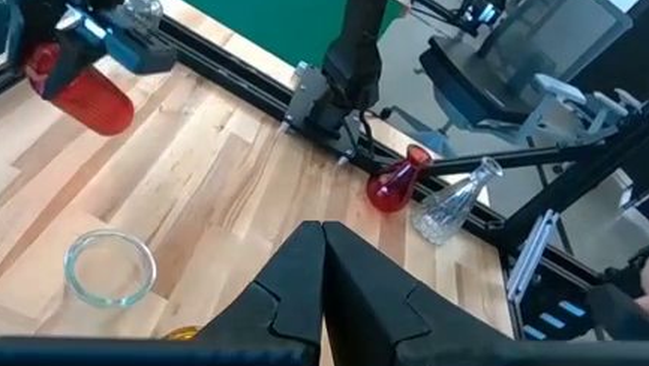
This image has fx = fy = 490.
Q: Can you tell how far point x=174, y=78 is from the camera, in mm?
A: 696 millimeters
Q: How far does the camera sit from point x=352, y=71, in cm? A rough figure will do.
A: 67 centimeters
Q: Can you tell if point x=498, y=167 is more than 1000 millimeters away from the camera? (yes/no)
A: No
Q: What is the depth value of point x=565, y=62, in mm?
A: 2420 millimeters
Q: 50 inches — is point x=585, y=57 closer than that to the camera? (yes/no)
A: No
